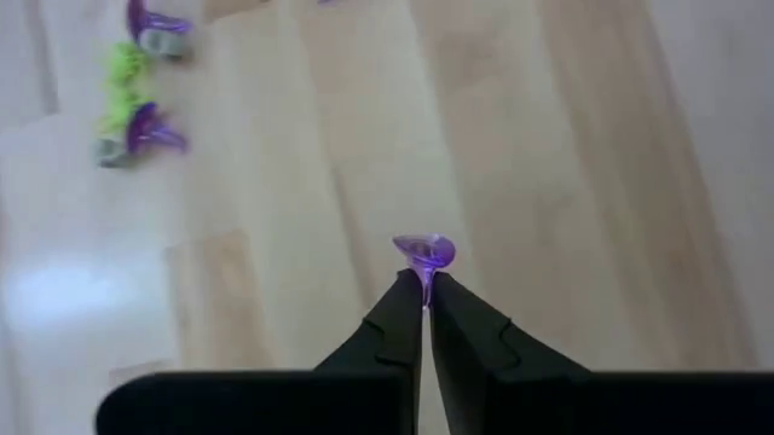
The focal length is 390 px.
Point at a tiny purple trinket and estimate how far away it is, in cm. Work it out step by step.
Location: (149, 132)
Edges: (153, 102), (156, 142)
Size in the image = √((156 − 153)² + (142 − 102)²) = 40 px
True size ≈ 1.8 cm
Depth = focal length × true size ÷ size in the image = 390 × 1.8 ÷ 40 = 17.6 cm
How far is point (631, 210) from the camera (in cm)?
13.1
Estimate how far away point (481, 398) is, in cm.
6.3
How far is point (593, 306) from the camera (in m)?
0.133
